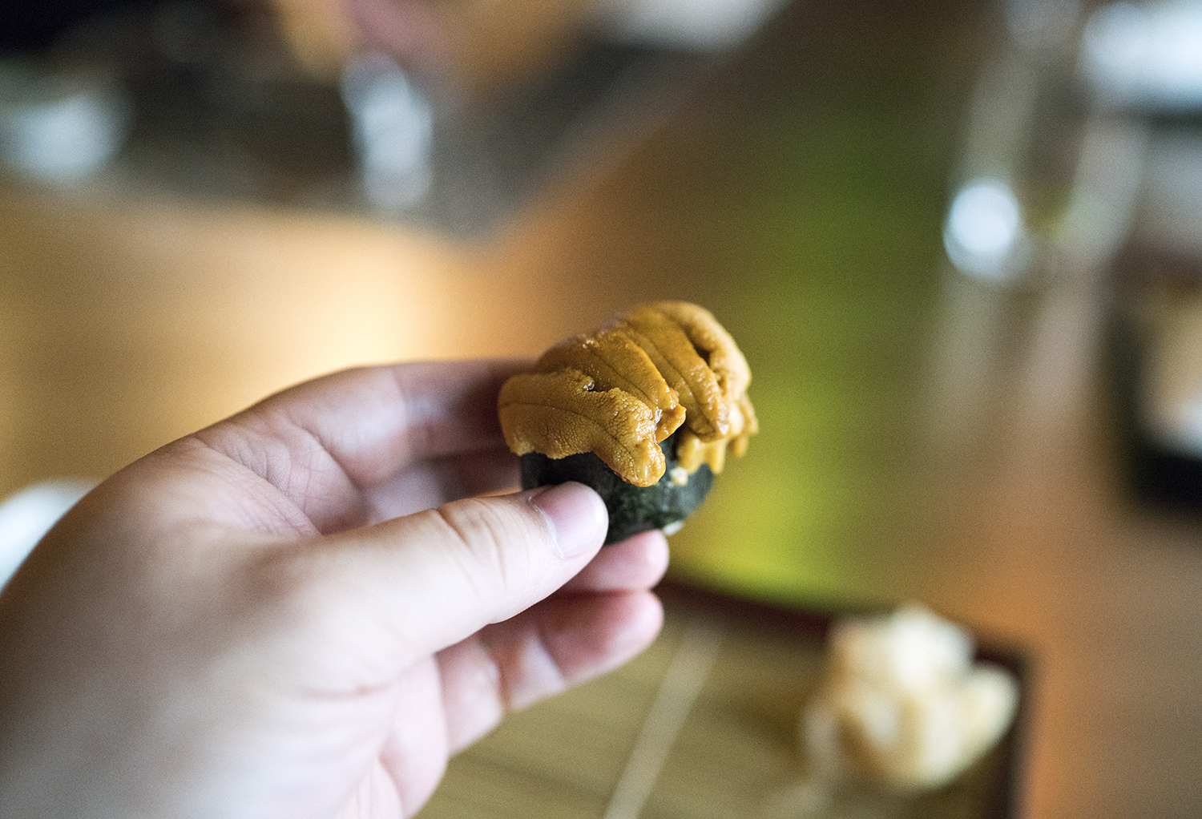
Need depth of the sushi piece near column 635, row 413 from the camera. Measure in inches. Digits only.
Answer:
8.9
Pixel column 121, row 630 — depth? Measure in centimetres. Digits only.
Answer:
21.1
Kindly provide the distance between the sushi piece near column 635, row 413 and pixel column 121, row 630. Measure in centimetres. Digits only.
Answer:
9.5
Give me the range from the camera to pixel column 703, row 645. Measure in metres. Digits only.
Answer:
0.330
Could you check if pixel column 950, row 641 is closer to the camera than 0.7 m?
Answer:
Yes
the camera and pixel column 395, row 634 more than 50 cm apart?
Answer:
No
